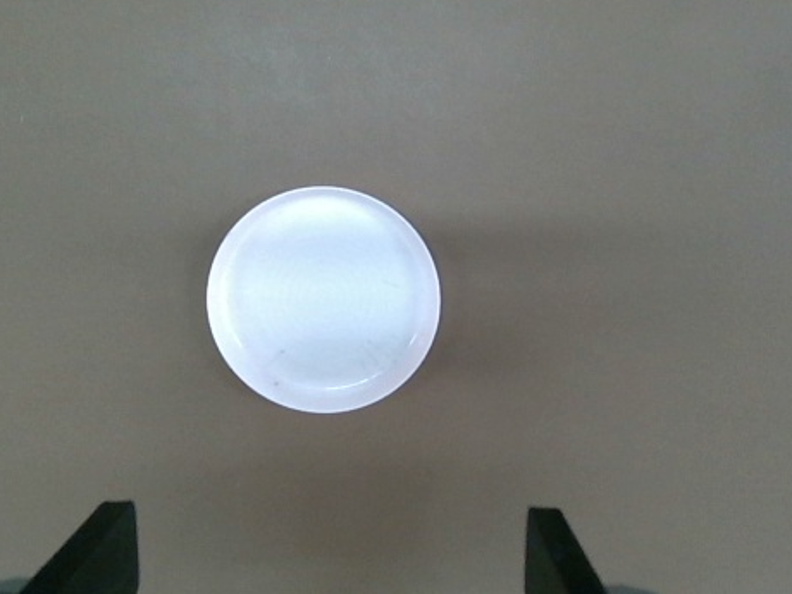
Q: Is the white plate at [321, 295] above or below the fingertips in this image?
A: above
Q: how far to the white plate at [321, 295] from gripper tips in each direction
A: 1 inch to the left, then 0 inches up, then 15 inches forward
